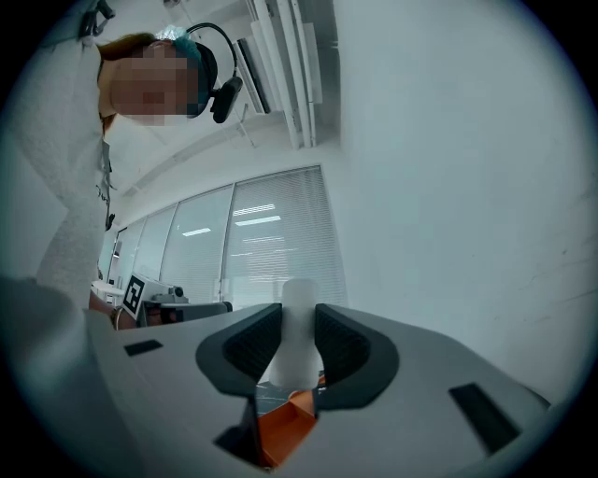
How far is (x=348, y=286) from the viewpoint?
3.423 ft

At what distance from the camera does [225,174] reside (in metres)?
1.752

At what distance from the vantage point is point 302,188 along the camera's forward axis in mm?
1436

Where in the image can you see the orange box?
(286, 425)

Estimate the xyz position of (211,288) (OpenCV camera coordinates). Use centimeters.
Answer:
(-84.2, 52.2, 119.0)

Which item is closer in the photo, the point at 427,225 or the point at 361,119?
the point at 427,225

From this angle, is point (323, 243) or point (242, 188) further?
point (242, 188)

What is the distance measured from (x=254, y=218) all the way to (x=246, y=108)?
5.467ft

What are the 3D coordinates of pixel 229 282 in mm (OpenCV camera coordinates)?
(-643, 440, 1197)

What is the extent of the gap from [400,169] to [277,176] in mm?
1294

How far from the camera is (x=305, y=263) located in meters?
1.159

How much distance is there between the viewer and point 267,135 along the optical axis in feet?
6.340

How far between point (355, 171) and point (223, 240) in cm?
149.5

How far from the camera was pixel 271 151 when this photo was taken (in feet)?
5.737

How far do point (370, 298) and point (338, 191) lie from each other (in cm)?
102.2

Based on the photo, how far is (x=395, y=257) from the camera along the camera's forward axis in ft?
2.473

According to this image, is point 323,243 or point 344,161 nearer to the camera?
point 323,243

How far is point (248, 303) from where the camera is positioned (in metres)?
1.101
